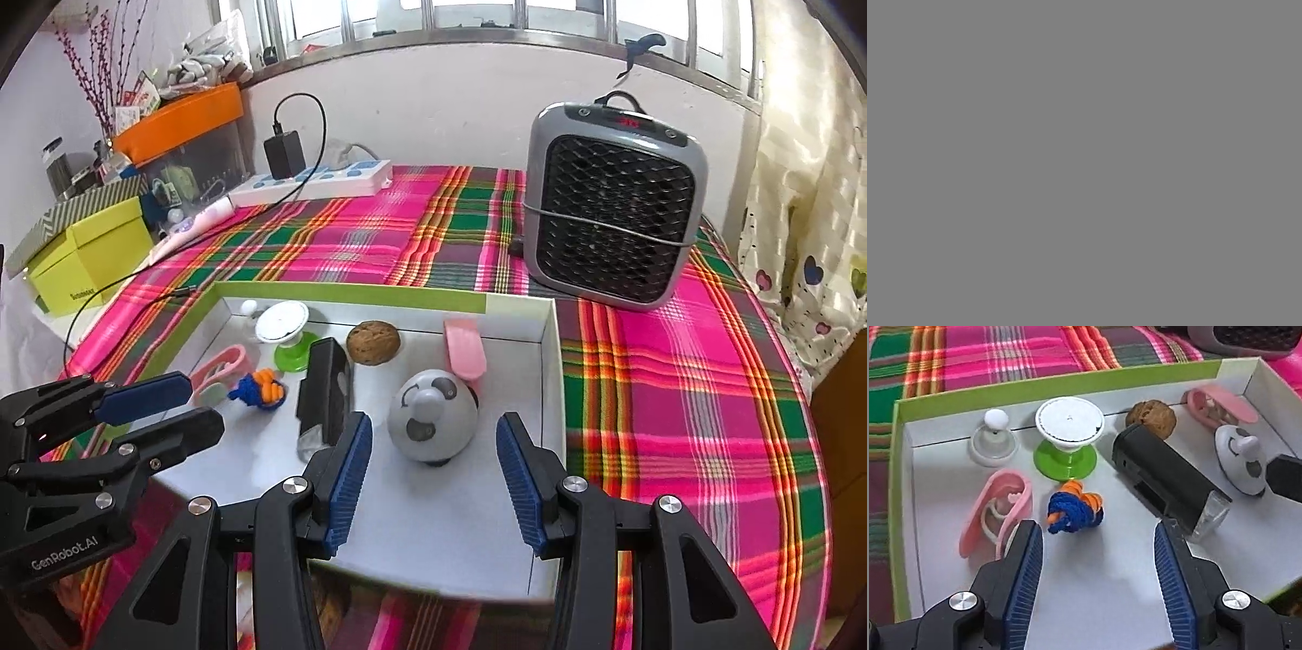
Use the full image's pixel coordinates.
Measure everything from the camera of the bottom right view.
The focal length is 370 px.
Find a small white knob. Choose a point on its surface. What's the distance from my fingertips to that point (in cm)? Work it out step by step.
Where the fingertips would meet: at (1096, 532), depth ≈ 13.1 cm
Small white knob: at (994, 437), depth ≈ 18.1 cm
Ahead = object depth - fingertip depth = 18.1 - 13.1 = 5.0 cm
Right of the fingertips ≈ -5.1 cm
Down from the fingertips ≈ -3.4 cm
Straight-line distance = √(ahead² + right² + down²) = √(5.0² + (-5.1)² + (-3.4)²) = 7.9 cm
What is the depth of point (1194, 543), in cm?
17.3
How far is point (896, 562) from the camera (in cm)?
11.5
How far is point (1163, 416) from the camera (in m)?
0.202
